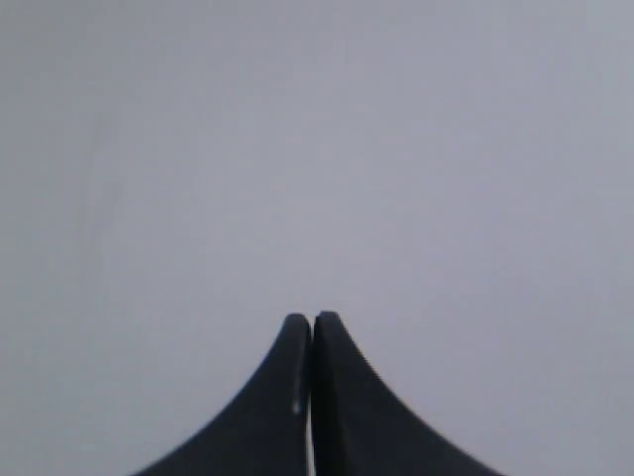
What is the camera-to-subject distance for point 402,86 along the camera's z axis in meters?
0.465

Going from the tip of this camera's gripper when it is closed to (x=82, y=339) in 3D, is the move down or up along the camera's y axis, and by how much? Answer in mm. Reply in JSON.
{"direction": "down", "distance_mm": 73}

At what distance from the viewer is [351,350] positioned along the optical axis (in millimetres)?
97

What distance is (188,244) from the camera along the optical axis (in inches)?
17.33

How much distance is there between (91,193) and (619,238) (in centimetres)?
46.9

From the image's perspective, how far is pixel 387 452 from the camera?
2.54 inches

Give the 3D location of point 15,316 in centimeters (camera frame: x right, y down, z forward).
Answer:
(-26.4, 8.7, 43.4)

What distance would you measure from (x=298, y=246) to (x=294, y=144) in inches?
3.84

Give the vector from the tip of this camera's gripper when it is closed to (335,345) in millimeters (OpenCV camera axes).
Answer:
(5, -6, -22)

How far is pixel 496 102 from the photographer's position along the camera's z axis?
455 millimetres

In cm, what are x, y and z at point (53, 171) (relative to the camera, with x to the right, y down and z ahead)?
(-24.7, -4.4, 46.5)

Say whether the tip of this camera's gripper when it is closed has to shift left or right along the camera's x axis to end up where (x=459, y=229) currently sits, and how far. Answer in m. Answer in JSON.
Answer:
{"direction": "right", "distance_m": 0.126}

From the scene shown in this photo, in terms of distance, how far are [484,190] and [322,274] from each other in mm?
162

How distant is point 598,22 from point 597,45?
2.5cm

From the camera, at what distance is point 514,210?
16.92 inches

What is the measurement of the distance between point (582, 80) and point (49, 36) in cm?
52.2

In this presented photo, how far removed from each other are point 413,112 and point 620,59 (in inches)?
7.76

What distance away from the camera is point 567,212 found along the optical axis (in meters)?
0.426

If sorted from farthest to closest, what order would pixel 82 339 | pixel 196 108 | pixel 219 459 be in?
pixel 196 108, pixel 82 339, pixel 219 459

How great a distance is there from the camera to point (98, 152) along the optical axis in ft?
1.531

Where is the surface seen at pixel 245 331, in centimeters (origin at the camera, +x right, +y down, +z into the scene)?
(-6.0, 9.7, 41.8)

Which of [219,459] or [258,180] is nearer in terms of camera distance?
[219,459]

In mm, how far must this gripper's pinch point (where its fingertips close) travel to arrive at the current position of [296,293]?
306

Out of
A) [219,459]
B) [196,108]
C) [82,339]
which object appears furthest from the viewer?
[196,108]

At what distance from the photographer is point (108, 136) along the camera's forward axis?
0.470 metres

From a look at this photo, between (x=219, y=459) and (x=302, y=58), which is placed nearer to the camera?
(x=219, y=459)
